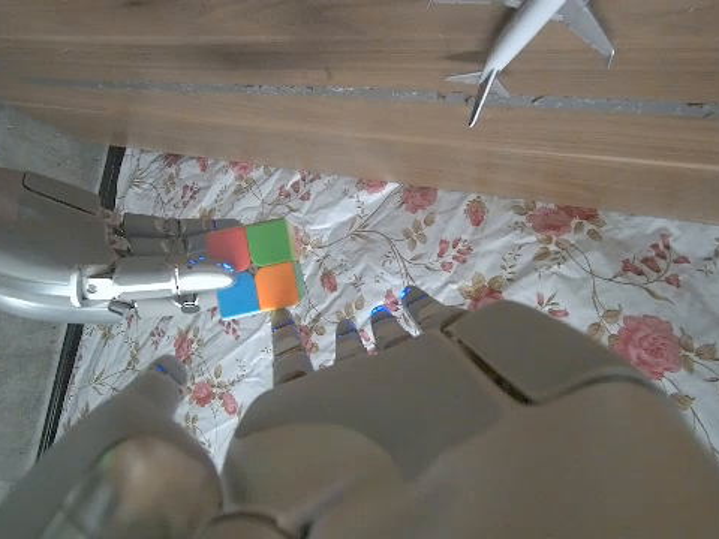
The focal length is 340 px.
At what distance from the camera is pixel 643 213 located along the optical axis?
514 millimetres

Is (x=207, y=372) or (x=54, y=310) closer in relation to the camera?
(x=54, y=310)

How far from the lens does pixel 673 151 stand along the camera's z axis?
0.354 m

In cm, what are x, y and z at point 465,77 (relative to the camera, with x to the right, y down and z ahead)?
(9.0, -15.3, 30.3)

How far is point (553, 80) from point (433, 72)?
9.6 centimetres

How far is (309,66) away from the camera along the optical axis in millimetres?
335

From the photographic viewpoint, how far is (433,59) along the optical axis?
0.292 m

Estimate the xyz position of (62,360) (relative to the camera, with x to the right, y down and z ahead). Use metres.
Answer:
(-0.791, 0.221, 0.828)

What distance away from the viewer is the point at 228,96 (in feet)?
1.401

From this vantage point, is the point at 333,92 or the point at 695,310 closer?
the point at 333,92

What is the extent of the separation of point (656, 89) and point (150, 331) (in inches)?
34.69

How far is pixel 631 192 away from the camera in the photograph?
0.459 meters

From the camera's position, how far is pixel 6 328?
0.724 meters

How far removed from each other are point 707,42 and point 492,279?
34.4 cm

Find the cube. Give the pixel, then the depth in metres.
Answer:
(256,267), 0.197 metres

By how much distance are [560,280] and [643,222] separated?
0.143 meters

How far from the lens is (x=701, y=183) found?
401 mm

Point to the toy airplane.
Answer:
(519,33)

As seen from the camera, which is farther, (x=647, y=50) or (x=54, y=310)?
(x=647, y=50)
